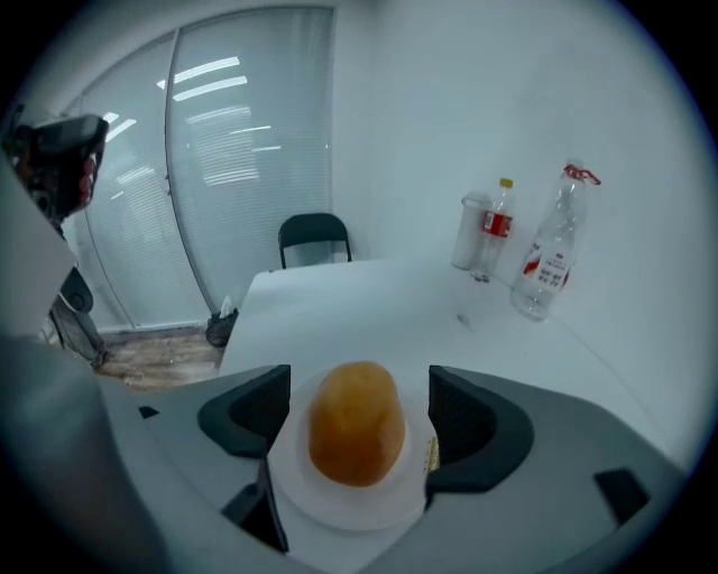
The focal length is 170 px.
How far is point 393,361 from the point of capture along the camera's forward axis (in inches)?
8.34

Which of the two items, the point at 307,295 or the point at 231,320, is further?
the point at 231,320

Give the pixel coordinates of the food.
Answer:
[357,424]

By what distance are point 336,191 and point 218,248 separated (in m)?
0.979

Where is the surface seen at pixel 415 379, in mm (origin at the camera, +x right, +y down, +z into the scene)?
(70, 120, 188)

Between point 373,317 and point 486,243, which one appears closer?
point 373,317

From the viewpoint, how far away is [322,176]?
1.045 meters

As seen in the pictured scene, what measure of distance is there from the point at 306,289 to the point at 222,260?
121.3cm

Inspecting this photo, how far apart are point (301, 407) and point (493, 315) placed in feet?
1.171

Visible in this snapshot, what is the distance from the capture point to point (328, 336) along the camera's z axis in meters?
0.249

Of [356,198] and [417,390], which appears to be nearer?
[417,390]

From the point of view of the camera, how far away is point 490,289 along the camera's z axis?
0.357 m

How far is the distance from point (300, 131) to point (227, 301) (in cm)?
138.8

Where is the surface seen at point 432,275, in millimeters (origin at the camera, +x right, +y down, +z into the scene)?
(188, -20, 416)

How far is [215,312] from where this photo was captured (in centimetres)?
127.0

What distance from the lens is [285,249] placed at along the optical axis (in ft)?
3.996

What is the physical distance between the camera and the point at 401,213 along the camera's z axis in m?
0.818

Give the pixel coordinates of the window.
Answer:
(252,147)

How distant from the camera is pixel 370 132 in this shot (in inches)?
36.90
